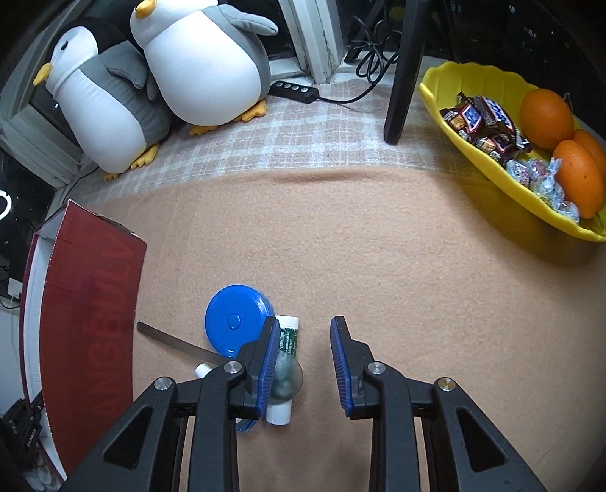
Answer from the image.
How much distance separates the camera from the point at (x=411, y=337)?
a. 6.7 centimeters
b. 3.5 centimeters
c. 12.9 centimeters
c
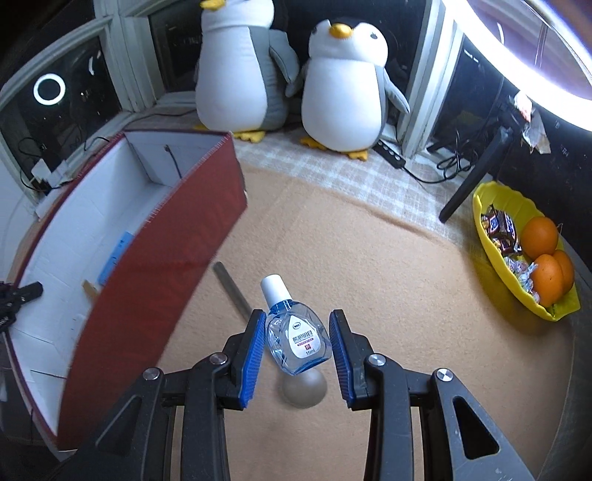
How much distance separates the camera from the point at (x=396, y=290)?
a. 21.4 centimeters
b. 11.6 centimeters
a
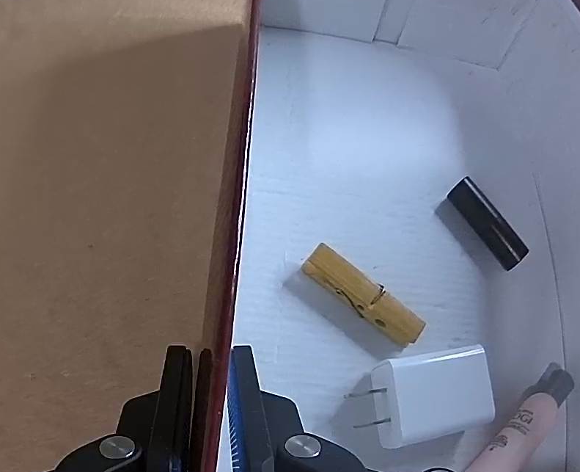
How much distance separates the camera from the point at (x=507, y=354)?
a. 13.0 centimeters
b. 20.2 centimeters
b
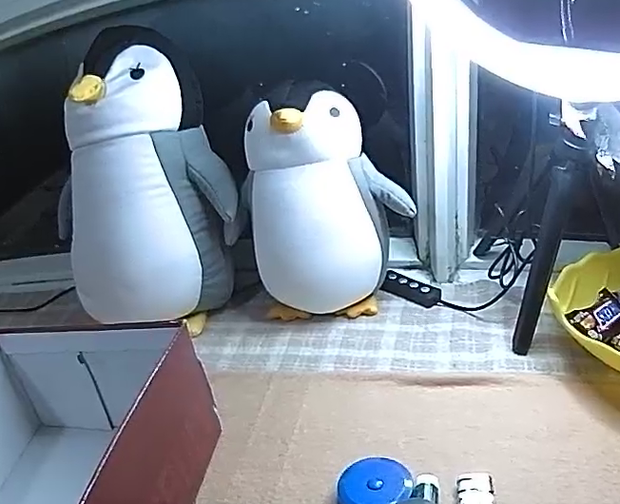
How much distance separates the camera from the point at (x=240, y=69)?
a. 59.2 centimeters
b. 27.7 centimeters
a
